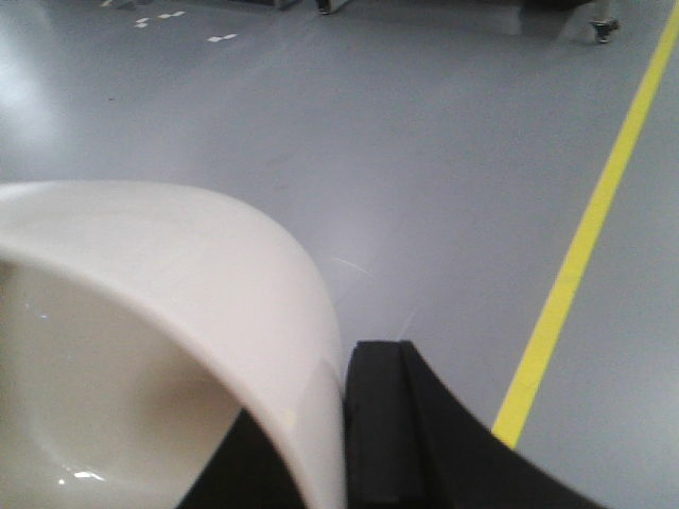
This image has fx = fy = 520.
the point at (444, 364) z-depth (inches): 48.5
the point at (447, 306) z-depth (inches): 53.0
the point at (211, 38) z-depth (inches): 107.9
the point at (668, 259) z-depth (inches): 54.1
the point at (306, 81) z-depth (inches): 90.1
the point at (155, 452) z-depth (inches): 6.9
